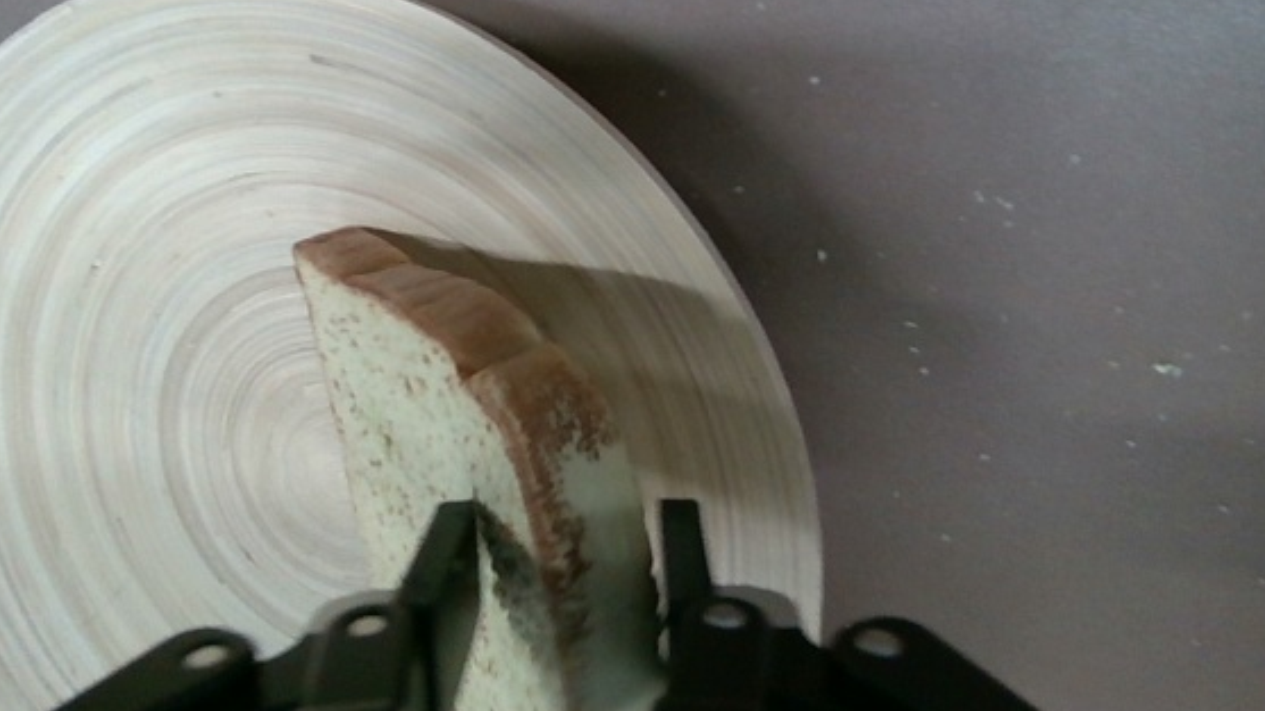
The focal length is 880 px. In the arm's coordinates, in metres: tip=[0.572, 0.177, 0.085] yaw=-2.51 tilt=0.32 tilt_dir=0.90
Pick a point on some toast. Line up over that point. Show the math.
Toast: pixel (457, 407)
Spot straight below the gripper: (565, 548)
Error right in the picture ≈ -0.014 m
Error up in the picture ≈ 0.031 m
Picture right, in the arm's axes = (cos(yaw), sin(yaw)) = (cos(-2.51), sin(-2.51)) = (-0.807, -0.590)
Picture up, in the arm's axes = (-sin(yaw), cos(yaw)) = (0.590, -0.807)
Move = error right × picture right + error up × picture up = -0.014 × (-0.807, -0.590) + 0.031 × (0.590, -0.807) = (0.030, -0.017) m
Target = tip + move = (0.572, 0.177) + (0.030, -0.017) = (0.602, 0.160) m
Distance to move = √(0.030² + (-0.017)²) = 0.034 m
Already lined up (within 0.02 m)? 0.034 ≥ 0.02, so no
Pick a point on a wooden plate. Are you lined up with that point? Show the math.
Wooden plate: pixel (121, 271)
Spot straight below the gripper: (565, 548)
Error right in the picture ≈ -0.167 m
Error up in the picture ≈ 0.026 m
Picture right, in the arm's axes = (cos(yaw), sin(yaw)) = (cos(-2.51), sin(-2.51)) = (-0.807, -0.590)
Picture up, in the arm's axes = (-sin(yaw), cos(yaw)) = (0.590, -0.807)
Move = error right × picture right + error up × picture up = -0.167 × (-0.807, -0.590) + 0.026 × (0.590, -0.807) = (0.150, 0.078) m
Target = tip + move = (0.572, 0.177) + (0.150, 0.078) = (0.722, 0.255) m
Distance to move = √(0.150² + 0.078²) = 0.169 m
Lined up (within 0.02 m)? 0.169 ≥ 0.02, so no
